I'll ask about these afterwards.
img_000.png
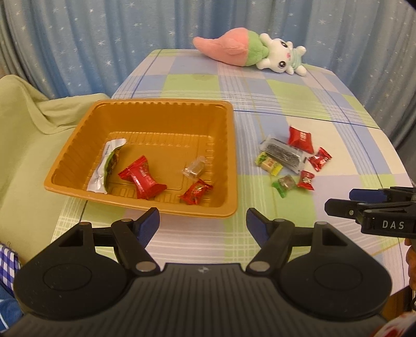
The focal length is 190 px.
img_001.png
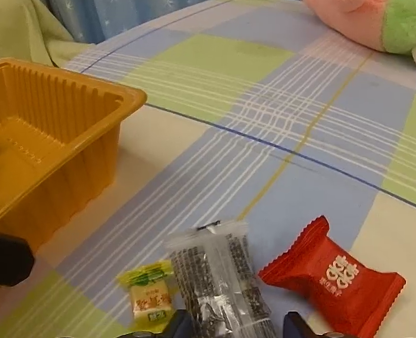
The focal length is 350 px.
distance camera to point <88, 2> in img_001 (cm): 110.5
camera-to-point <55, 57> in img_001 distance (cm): 112.8
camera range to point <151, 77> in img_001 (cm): 38.6
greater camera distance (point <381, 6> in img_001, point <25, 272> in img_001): point <381, 6> in img_001
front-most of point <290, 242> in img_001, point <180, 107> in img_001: point <290, 242> in img_001
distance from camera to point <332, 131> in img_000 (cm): 39.4
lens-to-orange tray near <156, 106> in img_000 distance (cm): 33.4
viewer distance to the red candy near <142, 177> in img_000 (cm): 26.6
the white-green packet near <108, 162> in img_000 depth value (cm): 28.7
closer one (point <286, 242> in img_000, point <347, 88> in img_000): point <286, 242> in img_000
